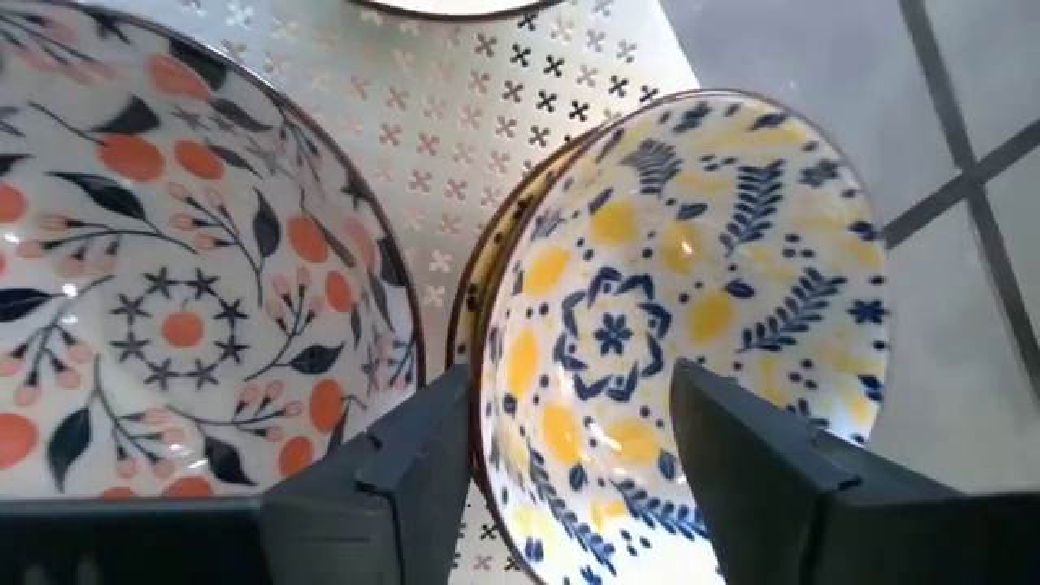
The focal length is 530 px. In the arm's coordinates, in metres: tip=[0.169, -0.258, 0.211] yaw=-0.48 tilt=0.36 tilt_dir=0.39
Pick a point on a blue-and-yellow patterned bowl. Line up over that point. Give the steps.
Blue-and-yellow patterned bowl: pixel (699, 252)
Where the gripper would land: (529, 342)
Gap right in the picture ~ 0.056 m
Gap up in the picture ~ 0.027 m
Picture right, in the arm's axes = (cos(yaw), sin(yaw)) = (cos(-0.48), sin(-0.48)) = (0.887, -0.462)
Picture up, in the arm's axes = (-sin(yaw), cos(yaw)) = (0.462, 0.887)
Move = gap right * picture right + gap up * picture up = 0.056 * (0.887, -0.462) + 0.027 * (0.462, 0.887) = (0.062, -0.002) m
New position = tip + move = (0.169, -0.258) + (0.062, -0.002) = (0.231, -0.260) m
Distance to move = sqrt(0.062**2 + (-0.002)**2) = 0.062 m
Lined up already (within 0.02 m)? 0.062 >= 0.02, so no
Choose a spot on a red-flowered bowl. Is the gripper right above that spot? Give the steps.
Red-flowered bowl: pixel (212, 335)
Where the gripper would land: (529, 342)
Gap right in the picture ~ -0.089 m
Gap up in the picture ~ 0.002 m
Picture right, in the arm's axes = (cos(yaw), sin(yaw)) = (cos(-0.48), sin(-0.48)) = (0.887, -0.462)
Picture up, in the arm's axes = (-sin(yaw), cos(yaw)) = (0.462, 0.887)
Move = gap right * picture right + gap up * picture up = -0.089 * (0.887, -0.462) + 0.002 * (0.462, 0.887) = (-0.078, 0.043) m
New position = tip + move = (0.169, -0.258) + (-0.078, 0.043) = (0.091, -0.215) m
Distance to move = sqrt((-0.078)**2 + 0.043**2) = 0.089 m
Lined up (within 0.02 m)? 0.089 >= 0.02, so no
